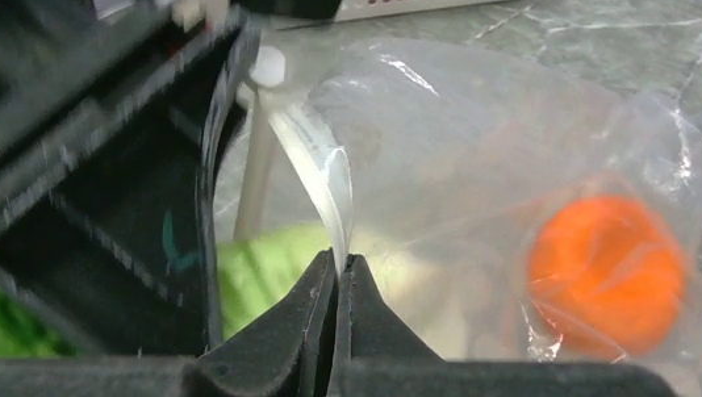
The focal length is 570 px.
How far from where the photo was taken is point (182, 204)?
16.8 cm

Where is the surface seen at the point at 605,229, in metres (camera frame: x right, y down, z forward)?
(0.180, 0.022, 0.398)

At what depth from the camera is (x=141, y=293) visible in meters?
0.160

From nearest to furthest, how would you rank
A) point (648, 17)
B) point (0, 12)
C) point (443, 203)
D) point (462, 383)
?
1. point (462, 383)
2. point (0, 12)
3. point (443, 203)
4. point (648, 17)

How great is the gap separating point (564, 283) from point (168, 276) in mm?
297

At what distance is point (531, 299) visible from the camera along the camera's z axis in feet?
1.277

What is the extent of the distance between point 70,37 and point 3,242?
70mm

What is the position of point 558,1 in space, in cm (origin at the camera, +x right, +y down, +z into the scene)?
(22.0, -20.9, 59.8)

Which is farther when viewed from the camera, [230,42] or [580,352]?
[580,352]

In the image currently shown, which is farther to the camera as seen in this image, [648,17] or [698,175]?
[648,17]

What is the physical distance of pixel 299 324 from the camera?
9.5cm

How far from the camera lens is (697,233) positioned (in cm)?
43.0

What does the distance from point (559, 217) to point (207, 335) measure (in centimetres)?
31.8

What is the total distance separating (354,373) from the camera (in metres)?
0.034

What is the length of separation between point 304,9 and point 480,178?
0.262m

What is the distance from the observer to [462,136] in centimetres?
46.4

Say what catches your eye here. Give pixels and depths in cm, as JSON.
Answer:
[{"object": "bag", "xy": [479, 132], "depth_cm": 46.6}]

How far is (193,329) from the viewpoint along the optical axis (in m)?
0.164
